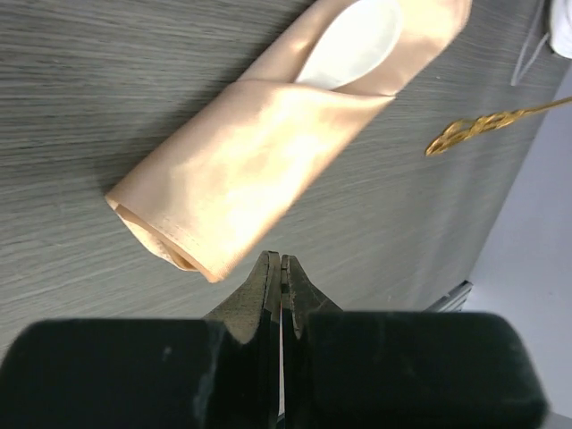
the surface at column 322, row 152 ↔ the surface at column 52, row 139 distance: 13.5 centimetres.
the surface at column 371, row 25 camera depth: 18.6 centimetres.
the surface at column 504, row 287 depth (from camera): 73.3 centimetres.
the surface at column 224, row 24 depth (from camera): 16.1 centimetres.
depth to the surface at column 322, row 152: 21.0 centimetres.
